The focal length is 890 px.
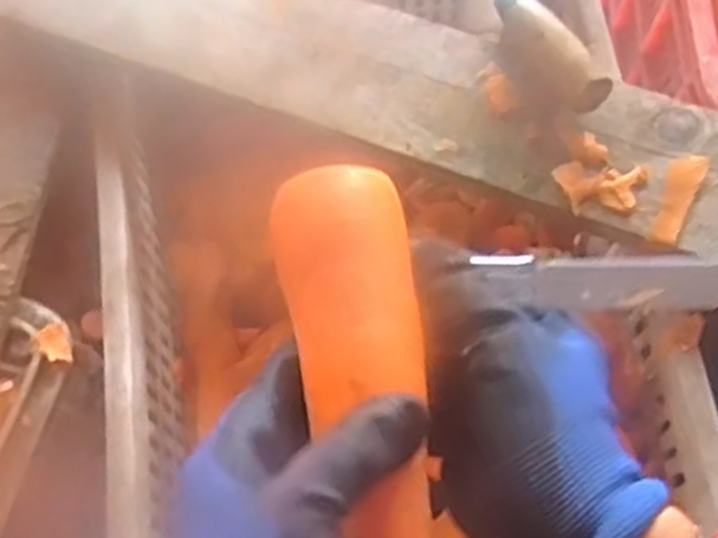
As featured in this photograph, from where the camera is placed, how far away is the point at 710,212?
20.84 inches

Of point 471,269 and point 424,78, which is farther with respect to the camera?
point 424,78

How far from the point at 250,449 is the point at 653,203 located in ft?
1.049

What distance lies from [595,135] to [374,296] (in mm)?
265

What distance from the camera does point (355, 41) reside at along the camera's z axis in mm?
584

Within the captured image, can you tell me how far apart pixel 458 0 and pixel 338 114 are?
0.291m

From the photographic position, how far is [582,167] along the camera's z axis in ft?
1.786

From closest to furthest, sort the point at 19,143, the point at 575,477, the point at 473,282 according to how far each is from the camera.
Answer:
1. the point at 575,477
2. the point at 473,282
3. the point at 19,143

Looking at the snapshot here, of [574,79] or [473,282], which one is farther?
[574,79]

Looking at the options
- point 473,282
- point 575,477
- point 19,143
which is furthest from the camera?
point 19,143

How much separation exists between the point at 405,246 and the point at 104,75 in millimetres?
324

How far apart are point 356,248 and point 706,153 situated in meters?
0.299

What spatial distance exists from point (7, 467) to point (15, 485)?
12mm

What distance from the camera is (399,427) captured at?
1.020 feet

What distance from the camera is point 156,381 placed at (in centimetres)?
59.6

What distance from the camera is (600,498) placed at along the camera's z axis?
1.013ft

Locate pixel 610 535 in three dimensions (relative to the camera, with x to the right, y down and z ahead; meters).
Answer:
(0.086, 0.091, 0.303)

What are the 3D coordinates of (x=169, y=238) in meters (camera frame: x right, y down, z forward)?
(-0.148, -0.024, 0.696)

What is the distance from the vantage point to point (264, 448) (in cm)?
32.3

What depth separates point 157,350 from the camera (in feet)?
2.013

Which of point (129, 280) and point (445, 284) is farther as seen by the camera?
point (129, 280)

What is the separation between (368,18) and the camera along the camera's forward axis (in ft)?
1.946

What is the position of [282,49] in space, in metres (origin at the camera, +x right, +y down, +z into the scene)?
(-0.051, -0.145, 0.585)
